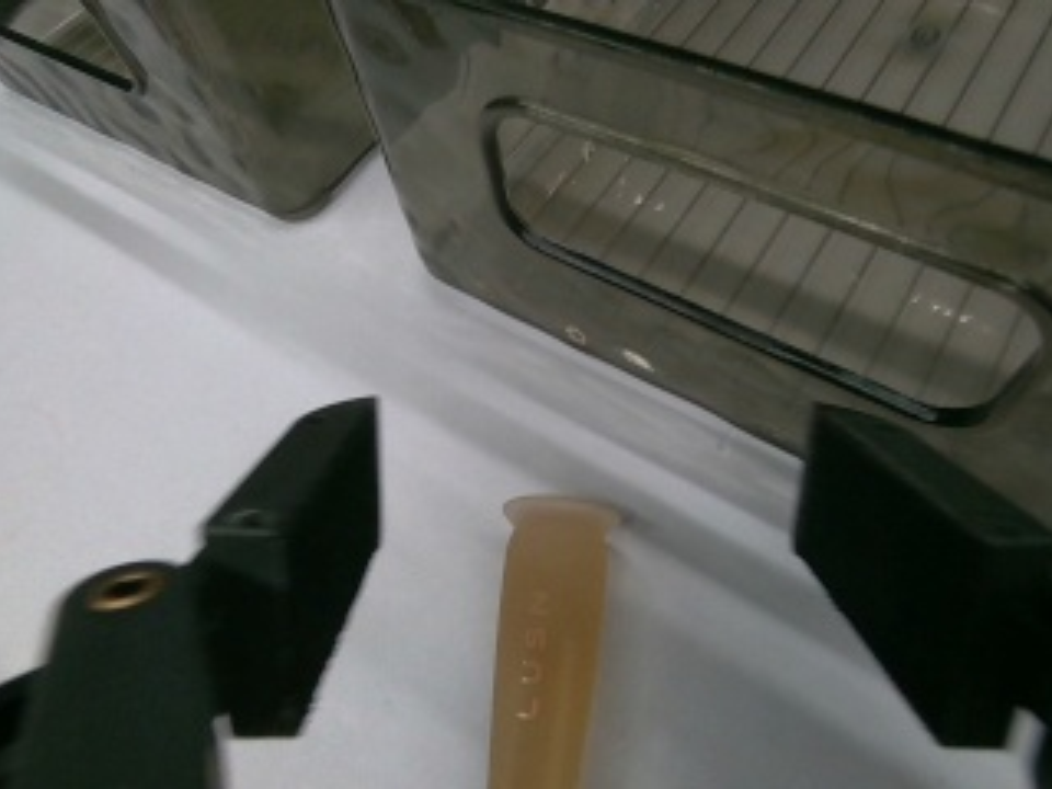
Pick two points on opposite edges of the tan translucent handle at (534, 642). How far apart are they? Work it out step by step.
True size: about 1.8 cm
Endpoints: (499, 640), (601, 647)
Apparent size = sqrt((601 - 499)^2 + (647 - 640)^2) = 102 px
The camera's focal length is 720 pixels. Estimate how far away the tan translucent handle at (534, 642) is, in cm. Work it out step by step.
Distance from the camera = focal length * true size / apparent size = 720 * 1.8 / 102 = 12.7 cm
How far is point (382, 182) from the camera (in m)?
0.193
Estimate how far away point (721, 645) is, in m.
0.125
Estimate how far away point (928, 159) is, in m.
0.075
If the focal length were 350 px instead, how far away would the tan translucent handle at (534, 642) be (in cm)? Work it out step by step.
Distance from the camera = focal length * true size / apparent size = 350 * 1.8 / 102 = 6.2 cm
